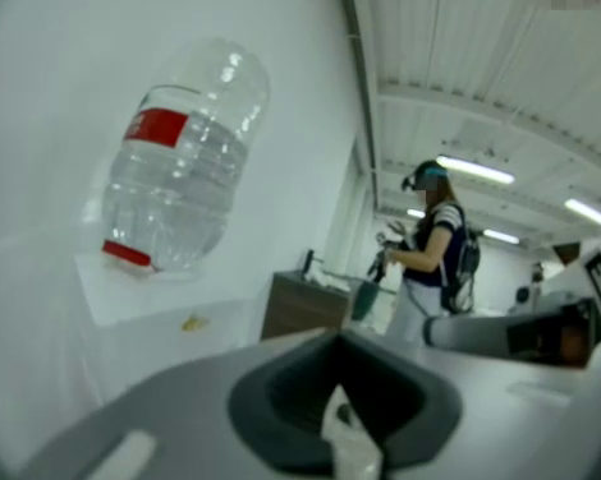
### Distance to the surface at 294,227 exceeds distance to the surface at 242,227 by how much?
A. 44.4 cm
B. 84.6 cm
A.

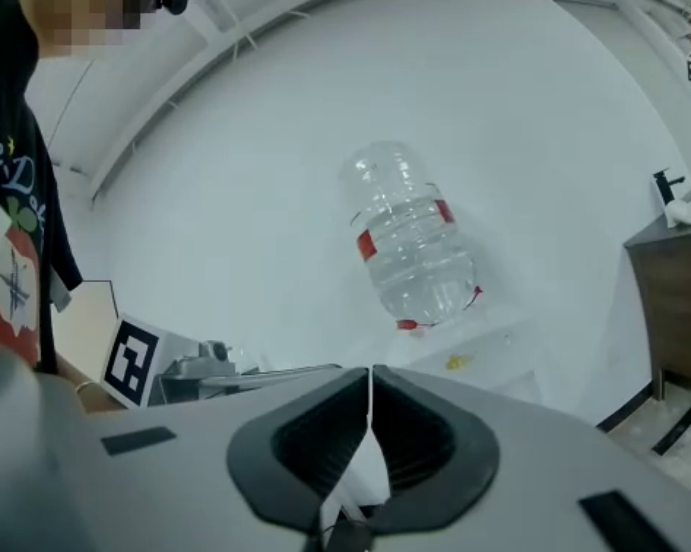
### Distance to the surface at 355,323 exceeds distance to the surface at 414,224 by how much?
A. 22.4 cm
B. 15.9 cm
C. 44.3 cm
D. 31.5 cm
D.

